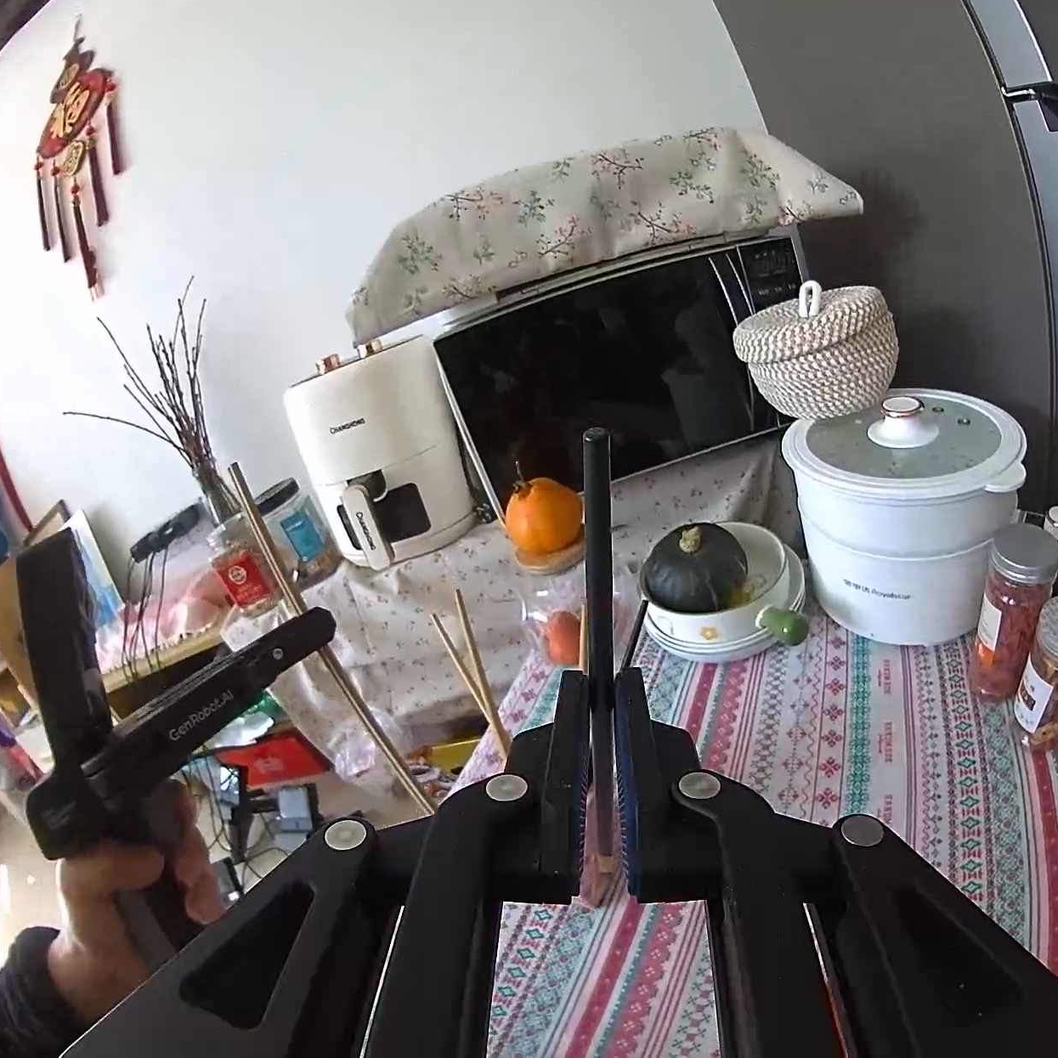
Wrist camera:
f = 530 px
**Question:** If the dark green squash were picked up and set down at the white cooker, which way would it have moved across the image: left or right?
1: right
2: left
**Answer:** 1

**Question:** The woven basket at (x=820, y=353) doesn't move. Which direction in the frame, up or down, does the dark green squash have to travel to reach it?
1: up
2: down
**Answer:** 1

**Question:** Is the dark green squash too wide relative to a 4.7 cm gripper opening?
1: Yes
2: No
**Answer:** 1

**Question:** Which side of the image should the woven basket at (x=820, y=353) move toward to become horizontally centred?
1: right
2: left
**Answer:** 2

